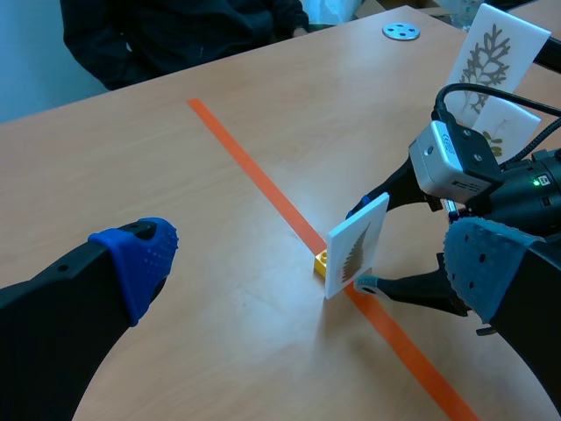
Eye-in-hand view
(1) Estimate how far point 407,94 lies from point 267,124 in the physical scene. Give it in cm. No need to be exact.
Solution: 23 cm
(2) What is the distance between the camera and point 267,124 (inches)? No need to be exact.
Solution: 19 in
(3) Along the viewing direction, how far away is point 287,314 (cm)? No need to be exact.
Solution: 33 cm
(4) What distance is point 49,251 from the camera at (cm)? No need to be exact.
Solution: 37 cm
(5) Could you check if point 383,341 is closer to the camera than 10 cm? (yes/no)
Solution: No
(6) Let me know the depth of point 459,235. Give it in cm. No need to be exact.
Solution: 10 cm
